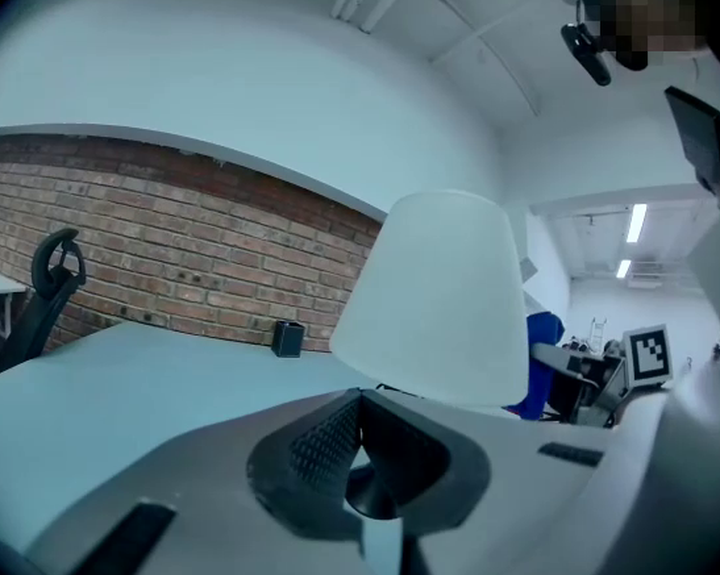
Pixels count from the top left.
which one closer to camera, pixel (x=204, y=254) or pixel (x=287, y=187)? pixel (x=204, y=254)
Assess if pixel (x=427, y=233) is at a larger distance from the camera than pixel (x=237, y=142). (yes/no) no
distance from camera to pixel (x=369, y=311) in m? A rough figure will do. 0.16
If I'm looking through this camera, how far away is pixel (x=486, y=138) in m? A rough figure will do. 1.46
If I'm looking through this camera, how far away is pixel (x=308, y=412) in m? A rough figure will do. 0.08
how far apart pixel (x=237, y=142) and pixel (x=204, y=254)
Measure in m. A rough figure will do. 0.43
